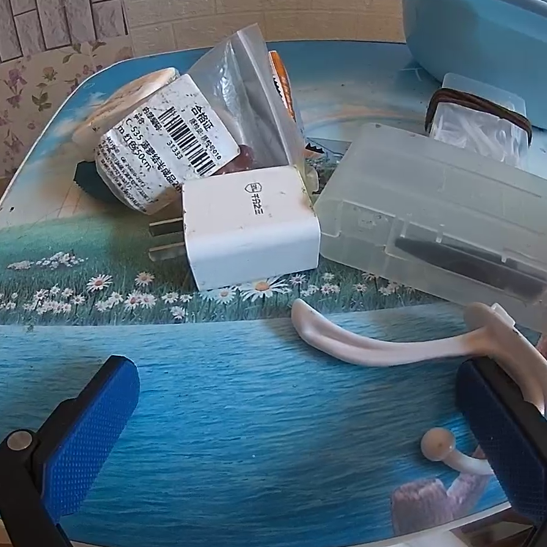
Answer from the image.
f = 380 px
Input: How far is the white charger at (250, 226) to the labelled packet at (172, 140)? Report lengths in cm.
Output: 4.9cm.
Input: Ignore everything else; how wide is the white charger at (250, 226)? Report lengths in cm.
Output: 4.3cm.
